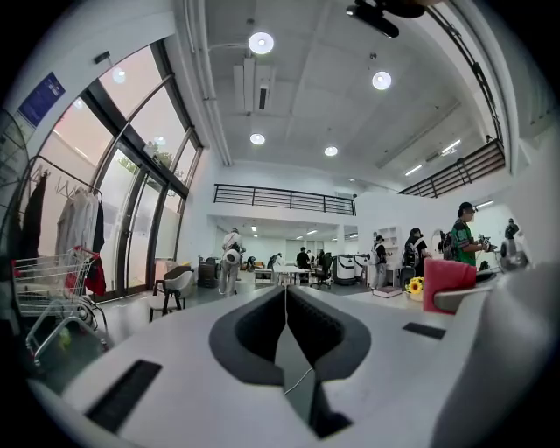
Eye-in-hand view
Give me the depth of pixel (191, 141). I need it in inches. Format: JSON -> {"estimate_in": 130.0}
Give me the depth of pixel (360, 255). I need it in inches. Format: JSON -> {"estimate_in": 165.5}
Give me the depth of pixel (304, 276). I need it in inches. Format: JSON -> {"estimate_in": 178.6}
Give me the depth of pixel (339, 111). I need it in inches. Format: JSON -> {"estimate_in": 131.3}
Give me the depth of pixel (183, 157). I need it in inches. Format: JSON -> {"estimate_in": 124.3}
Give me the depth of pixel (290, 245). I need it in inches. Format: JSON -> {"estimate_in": 241.9}
